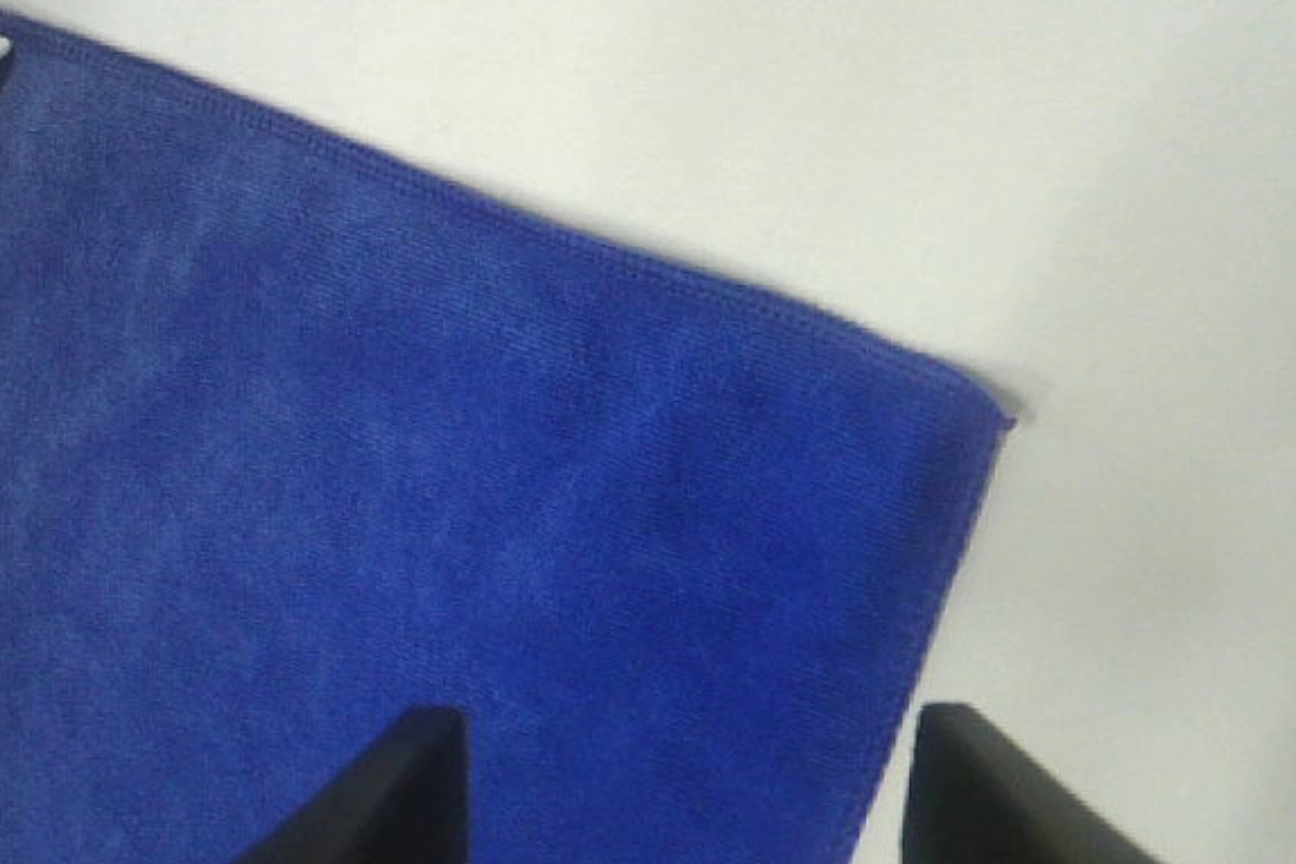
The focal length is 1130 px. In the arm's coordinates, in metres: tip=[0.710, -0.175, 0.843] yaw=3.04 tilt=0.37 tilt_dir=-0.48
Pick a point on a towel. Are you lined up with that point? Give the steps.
Towel: at (338, 442)
Spot straight below the gripper: (860, 541)
Gap right in the picture ≈ -0.120 m
Gap up in the picture ≈ 0.011 m
Picture right, in the arm's axes = (cos(yaw), sin(yaw)) = (cos(3.04), sin(3.04)) = (-0.995, 0.101)
Picture up, in the arm's axes = (-sin(yaw), cos(yaw)) = (-0.101, -0.995)
Move = gap right × picture right + gap up × picture up = -0.120 × (-0.995, 0.101) + 0.011 × (-0.101, -0.995) = (0.118, -0.023) m
Target = tip + move = (0.710, -0.175) + (0.118, -0.023) = (0.828, -0.198) m
Length of the move = √(0.118² + (-0.023)²) = 0.120 m
Lined up (within 0.02 m)? 0.120 ≥ 0.02, so no
